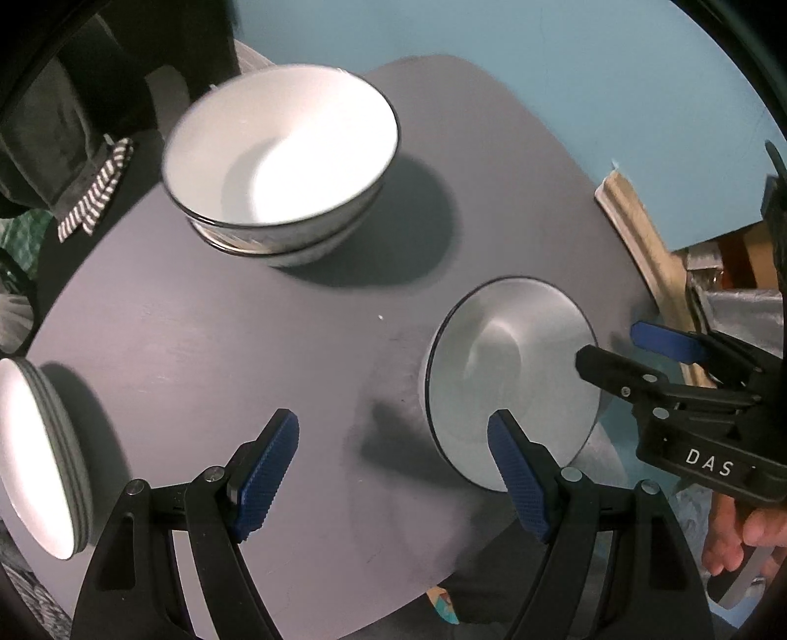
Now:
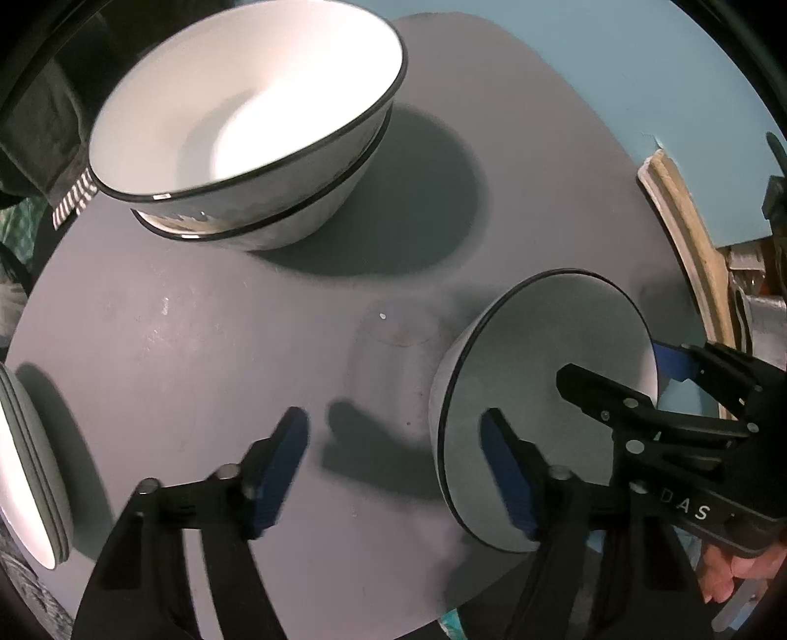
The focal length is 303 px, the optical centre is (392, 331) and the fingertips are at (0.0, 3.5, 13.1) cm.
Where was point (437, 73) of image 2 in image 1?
[422, 117]
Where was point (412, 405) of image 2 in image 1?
[405, 385]
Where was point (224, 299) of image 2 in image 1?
[251, 305]
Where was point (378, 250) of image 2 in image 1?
[377, 266]
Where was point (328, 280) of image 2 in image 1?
[336, 289]
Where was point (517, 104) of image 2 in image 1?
[490, 141]
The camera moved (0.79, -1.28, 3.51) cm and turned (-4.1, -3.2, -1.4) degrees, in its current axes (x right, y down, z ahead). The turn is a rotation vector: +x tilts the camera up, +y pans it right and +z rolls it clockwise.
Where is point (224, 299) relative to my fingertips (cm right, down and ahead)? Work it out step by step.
Match in image 1: (251, 305)
Lens distortion: too large to triangulate
Estimated depth ≈ 12.4 cm
Right of the camera ≈ -7.8 cm
Down from the camera ≈ -1.5 cm
Offset = (right, down, depth) − fingertips = (-7.8, -1.5, 12.4) − (0.0, 3.5, 13.1) = (-7.8, -5.0, -0.7) cm
Would closing now pinch that exact spot? no
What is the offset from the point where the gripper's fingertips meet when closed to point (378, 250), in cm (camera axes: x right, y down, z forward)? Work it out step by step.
Match in image 1: (377, 266)
Lens distortion: small
Corrected for the turn = (377, 266) rotated by (4.1, 3.2, 1.4) degrees = (396, 243)
Disparity in x = 396 − 378 = 18 px
Pixels from centre = 396 − 392 = 4 px
Depth = (focal length × move right − pixels from centre × move ahead) / disparity = (303 × 0.79 − 4 × 3.51) / 18 = (239.37 − 14.04) / 18 = 225.33 / 18 = 12.5 cm
Right of the camera = (x − centre x) × depth / focal length = (378 − 392) × 12.5 / 303 = -0.6 cm
Down from the camera = (y − centre y) × depth / focal length = (250 − 331) × 12.5 / 303 = -3.3 cm
Offset = (right, down, depth) − fingertips = (-0.6, -3.3, 12.5) − (0.0, 3.5, 13.1) = (-0.6, -6.8, -0.6) cm
Would closing now pinch that exact spot? no
